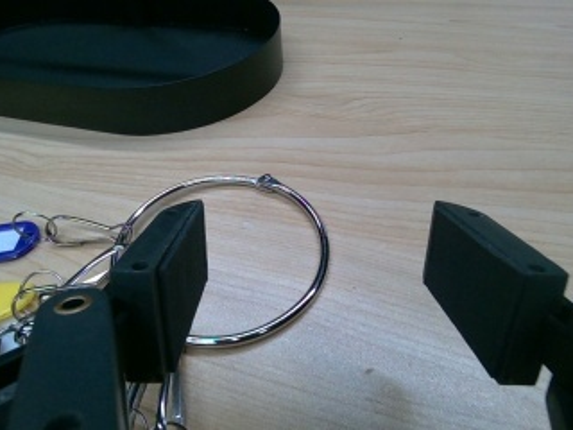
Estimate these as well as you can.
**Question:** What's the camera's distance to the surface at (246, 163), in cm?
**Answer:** 20.0 cm

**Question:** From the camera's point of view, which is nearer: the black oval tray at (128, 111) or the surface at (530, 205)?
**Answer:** the surface at (530, 205)

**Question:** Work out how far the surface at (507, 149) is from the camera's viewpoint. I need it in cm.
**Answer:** 19.5 cm

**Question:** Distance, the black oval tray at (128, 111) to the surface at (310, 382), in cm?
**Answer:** 17.0 cm

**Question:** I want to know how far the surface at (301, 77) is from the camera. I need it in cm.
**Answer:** 25.8 cm

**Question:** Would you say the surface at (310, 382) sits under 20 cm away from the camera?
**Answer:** yes

